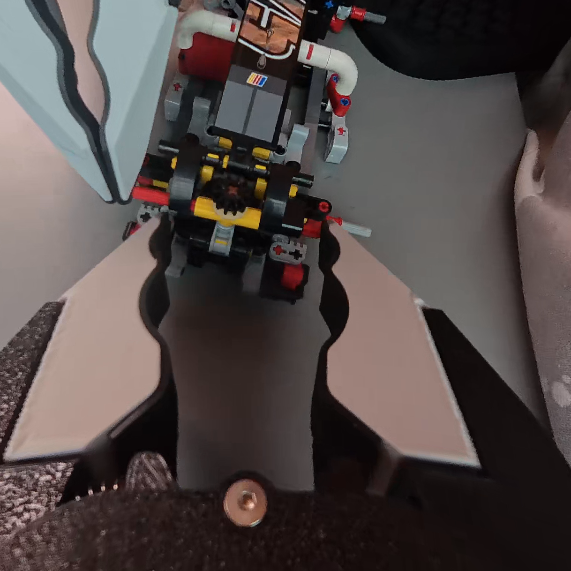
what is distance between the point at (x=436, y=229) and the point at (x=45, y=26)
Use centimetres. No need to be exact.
20 centimetres

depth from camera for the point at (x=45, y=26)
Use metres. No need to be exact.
0.09 metres

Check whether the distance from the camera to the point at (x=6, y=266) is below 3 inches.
no

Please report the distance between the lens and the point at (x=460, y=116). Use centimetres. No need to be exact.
25 centimetres

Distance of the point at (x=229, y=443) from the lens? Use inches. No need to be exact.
6 inches

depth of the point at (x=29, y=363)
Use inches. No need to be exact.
3 inches

